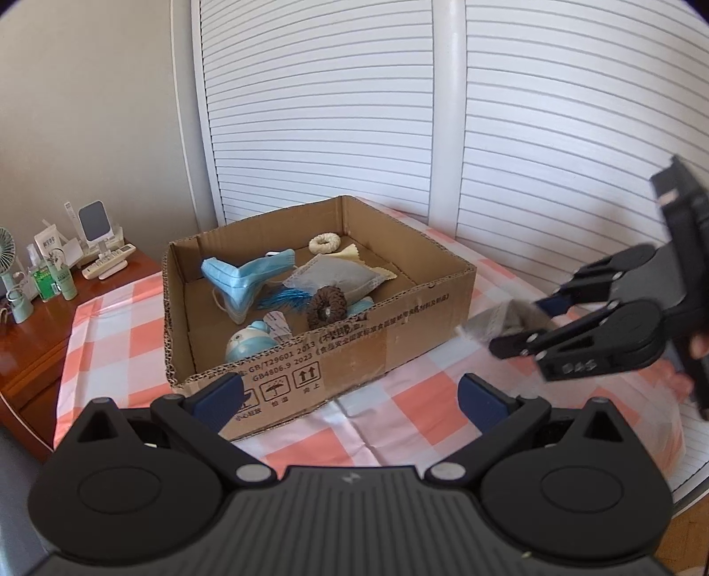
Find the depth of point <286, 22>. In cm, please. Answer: Approx. 49.8 cm.
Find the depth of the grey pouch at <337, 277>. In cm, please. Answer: Approx. 32.1 cm.
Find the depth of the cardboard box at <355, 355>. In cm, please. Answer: Approx. 23.7 cm.
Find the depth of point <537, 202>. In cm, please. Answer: Approx. 39.9 cm.
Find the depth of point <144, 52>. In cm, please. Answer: Approx. 59.0 cm.
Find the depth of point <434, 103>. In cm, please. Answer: Approx. 41.6 cm.
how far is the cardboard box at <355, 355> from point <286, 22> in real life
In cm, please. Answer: Approx. 67.4 cm.
